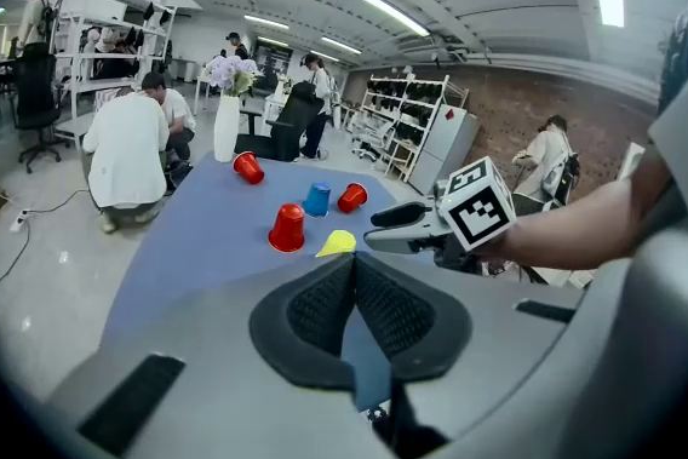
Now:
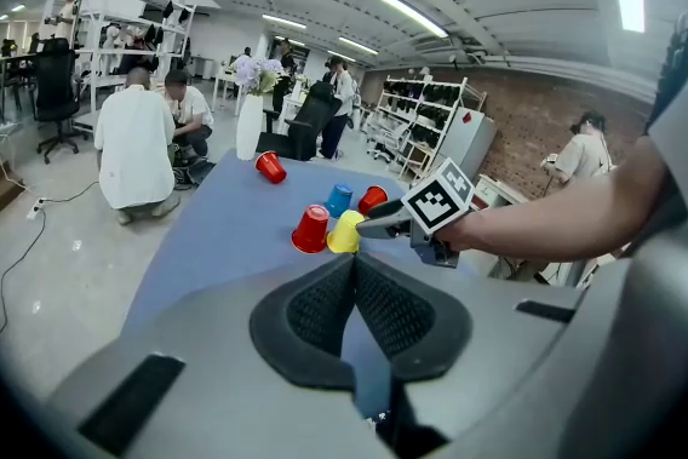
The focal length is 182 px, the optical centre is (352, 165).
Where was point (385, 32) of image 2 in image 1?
[368, 31]
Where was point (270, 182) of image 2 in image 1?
[249, 183]
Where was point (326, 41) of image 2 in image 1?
[309, 41]
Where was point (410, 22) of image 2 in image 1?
[392, 21]
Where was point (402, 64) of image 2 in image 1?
[385, 63]
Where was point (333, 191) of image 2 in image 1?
[311, 190]
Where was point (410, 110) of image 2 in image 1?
[393, 109]
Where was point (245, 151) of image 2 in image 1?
[223, 153]
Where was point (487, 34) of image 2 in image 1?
[468, 32]
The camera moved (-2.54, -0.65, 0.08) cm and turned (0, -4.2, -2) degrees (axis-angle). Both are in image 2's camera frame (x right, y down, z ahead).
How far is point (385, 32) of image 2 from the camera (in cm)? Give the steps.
Same point in image 1: (368, 31)
Lens distortion: too large to triangulate
Estimated depth ≈ 395.6 cm
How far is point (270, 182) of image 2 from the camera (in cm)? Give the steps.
Same point in image 1: (249, 183)
Lens distortion: too large to triangulate
Estimated depth ≈ 50.1 cm
